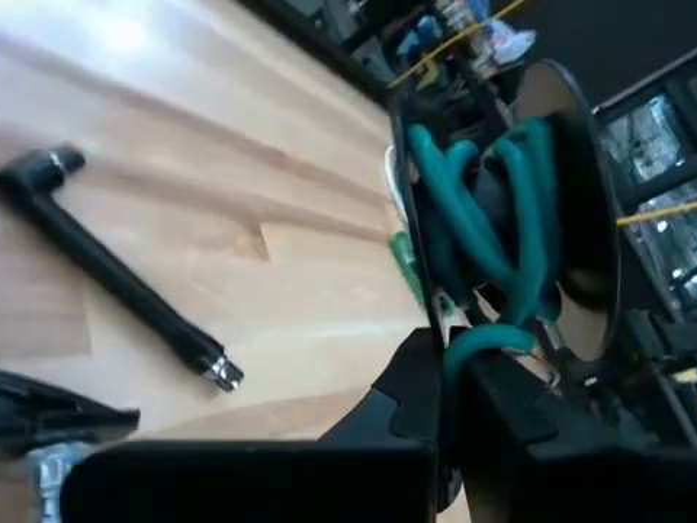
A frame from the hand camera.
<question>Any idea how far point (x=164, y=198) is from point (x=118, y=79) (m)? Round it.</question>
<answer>0.06 m.</answer>
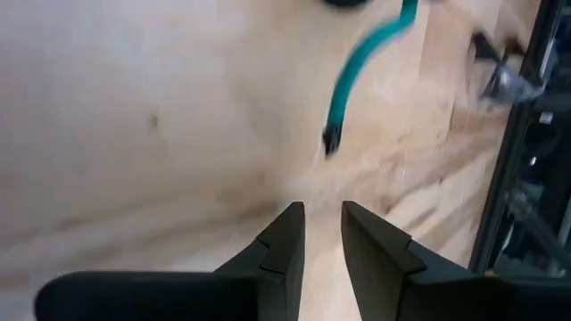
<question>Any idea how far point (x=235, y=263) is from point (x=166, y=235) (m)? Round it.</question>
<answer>0.04 m.</answer>
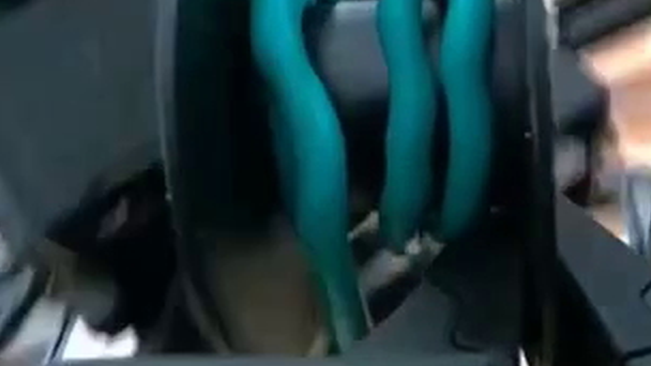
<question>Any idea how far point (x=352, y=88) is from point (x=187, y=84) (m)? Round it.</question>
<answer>0.02 m.</answer>
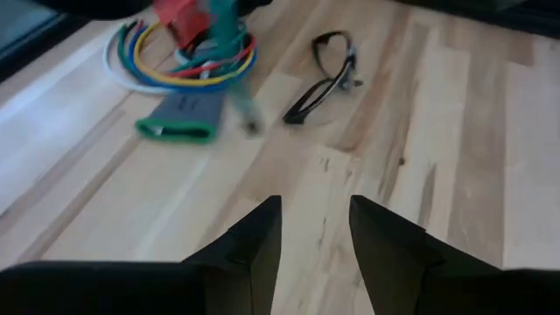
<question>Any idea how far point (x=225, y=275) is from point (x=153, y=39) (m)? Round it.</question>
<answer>0.40 m.</answer>
